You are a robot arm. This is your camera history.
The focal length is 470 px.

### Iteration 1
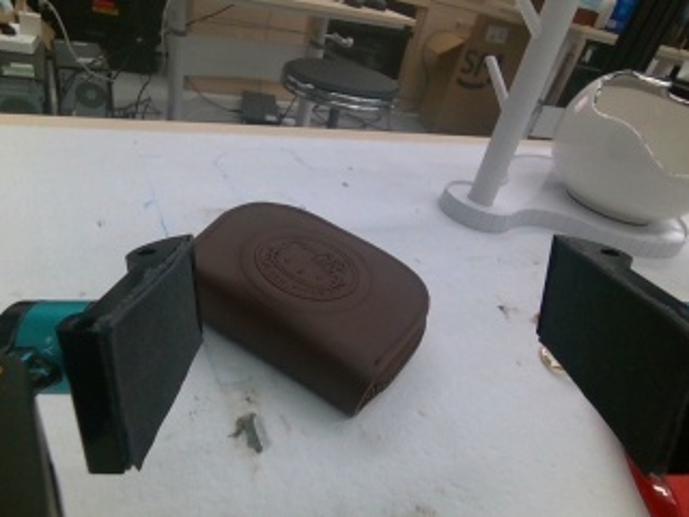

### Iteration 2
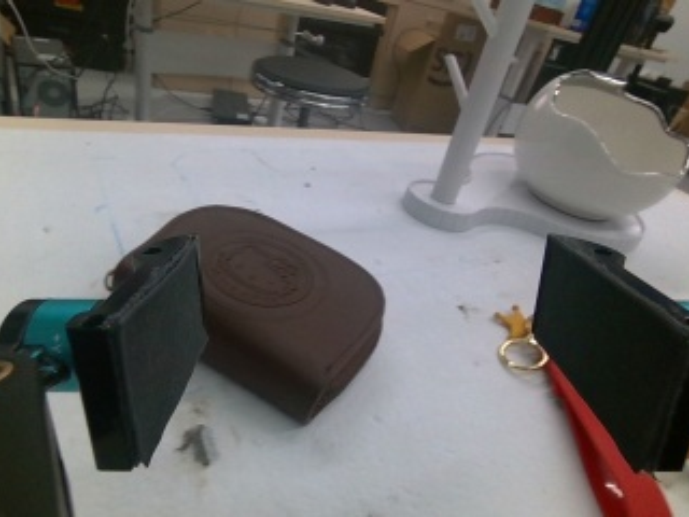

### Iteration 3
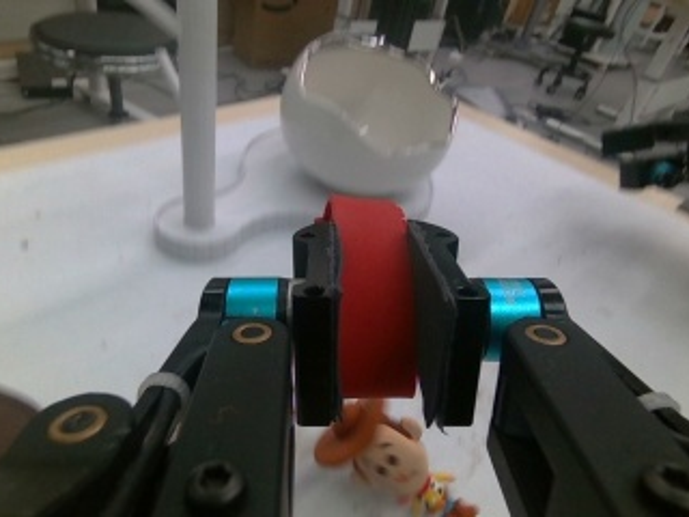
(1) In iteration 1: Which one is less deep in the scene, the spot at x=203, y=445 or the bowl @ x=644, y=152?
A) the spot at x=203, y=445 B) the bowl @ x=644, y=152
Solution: A
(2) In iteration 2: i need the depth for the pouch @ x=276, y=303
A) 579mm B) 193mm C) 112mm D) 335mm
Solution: B

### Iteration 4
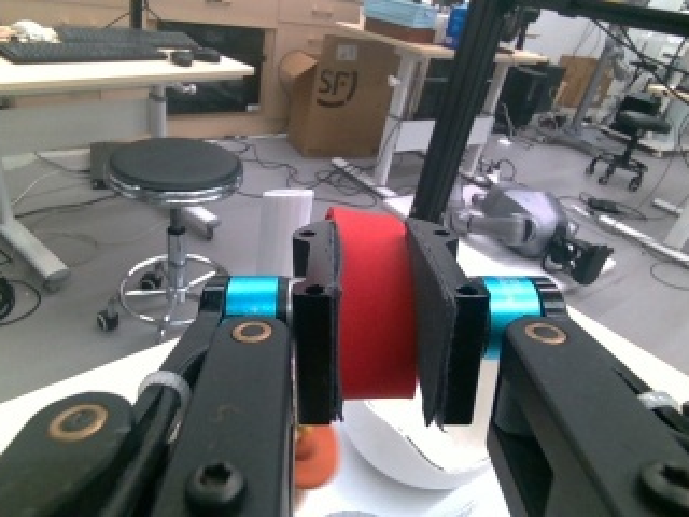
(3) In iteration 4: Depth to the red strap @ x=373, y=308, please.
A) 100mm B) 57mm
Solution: A
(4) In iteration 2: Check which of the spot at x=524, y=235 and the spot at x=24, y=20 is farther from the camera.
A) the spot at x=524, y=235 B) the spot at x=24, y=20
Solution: B
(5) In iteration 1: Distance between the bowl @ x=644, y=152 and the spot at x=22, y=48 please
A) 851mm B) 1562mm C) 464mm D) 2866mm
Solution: B
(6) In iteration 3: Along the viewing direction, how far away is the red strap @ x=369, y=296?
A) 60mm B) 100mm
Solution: B
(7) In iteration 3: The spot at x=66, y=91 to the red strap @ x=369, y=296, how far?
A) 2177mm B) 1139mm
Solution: A
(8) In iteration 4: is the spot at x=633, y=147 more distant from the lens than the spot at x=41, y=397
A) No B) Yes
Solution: B
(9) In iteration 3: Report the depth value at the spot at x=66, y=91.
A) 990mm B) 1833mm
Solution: B
